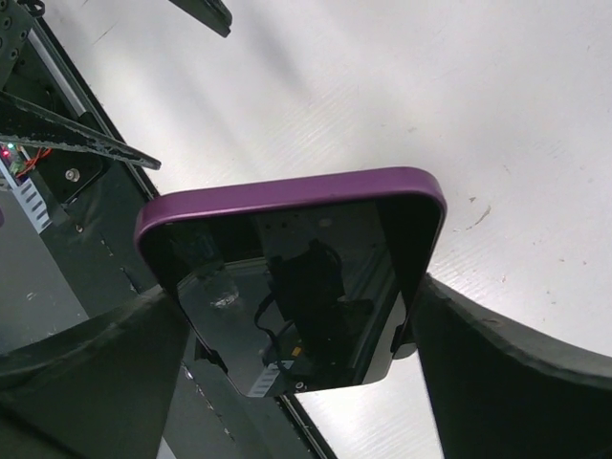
Q: Please identify which of the surface at (96, 27) and the surface at (429, 324) is nearest the camera.
A: The surface at (429, 324), I think.
Q: Say the depth of the surface at (426, 72).
A: 34.4 cm, roughly.
Q: How long would a straight line from the surface at (192, 147) to the surface at (426, 72) be?
A: Looks like 22.1 cm.
Q: For the surface at (524, 413) and the surface at (192, 147), whose distance to the camera is larger?
A: The farther one is the surface at (192, 147).
Q: Give an estimate of the distance between the surface at (524, 413) and the surface at (429, 324).
A: 4.8 cm
Q: How long would a straight line from the surface at (96, 27) to the surface at (150, 248) be?
A: Somewhere around 42.4 cm.
Q: What's the distance from my viewpoint to the surface at (150, 248)?
A: The depth is 9.2 cm.
